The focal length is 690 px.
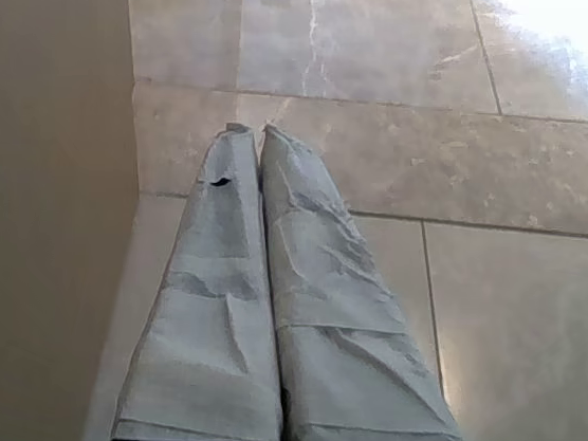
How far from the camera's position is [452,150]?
3.670ft

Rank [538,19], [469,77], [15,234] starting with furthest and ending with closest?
[538,19] → [469,77] → [15,234]

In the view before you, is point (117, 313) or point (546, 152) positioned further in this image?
point (546, 152)

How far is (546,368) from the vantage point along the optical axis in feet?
2.90

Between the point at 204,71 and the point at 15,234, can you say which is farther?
the point at 204,71

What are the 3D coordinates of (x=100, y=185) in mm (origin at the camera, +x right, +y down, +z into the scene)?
(-212, -38, 727)

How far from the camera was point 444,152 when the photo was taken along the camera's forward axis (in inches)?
43.98

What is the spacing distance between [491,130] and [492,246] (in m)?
0.25

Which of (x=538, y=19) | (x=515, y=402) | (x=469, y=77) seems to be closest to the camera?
(x=515, y=402)

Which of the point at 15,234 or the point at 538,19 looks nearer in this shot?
the point at 15,234

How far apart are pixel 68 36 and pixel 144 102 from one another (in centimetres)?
56.8

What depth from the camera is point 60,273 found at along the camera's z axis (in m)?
0.60

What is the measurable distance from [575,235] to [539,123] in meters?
0.24

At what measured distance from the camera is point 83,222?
0.66m

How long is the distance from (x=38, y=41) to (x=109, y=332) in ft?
1.49

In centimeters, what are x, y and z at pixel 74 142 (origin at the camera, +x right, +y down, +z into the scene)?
(-20.0, -7.1, 60.0)

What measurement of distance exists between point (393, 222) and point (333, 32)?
46.9 cm

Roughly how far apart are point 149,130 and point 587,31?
872 mm

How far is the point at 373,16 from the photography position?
1354mm

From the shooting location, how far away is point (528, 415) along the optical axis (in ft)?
2.75

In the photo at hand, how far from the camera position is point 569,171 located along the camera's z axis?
1.12 m

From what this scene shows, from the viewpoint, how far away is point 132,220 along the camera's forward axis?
94.0cm

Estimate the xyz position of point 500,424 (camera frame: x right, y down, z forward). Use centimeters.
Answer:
(22.7, 22.9, 82.8)
